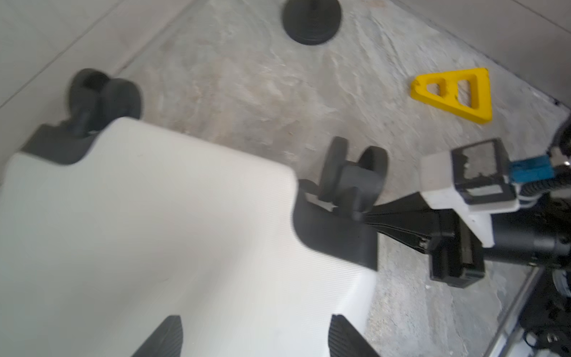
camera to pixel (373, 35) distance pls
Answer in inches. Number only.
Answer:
19.2
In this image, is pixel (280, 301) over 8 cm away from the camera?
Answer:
Yes.
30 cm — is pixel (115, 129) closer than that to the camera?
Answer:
Yes.
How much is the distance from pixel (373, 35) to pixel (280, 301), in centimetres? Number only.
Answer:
49.8
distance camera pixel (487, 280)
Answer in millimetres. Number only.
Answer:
394
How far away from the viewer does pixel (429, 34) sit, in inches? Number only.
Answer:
19.6
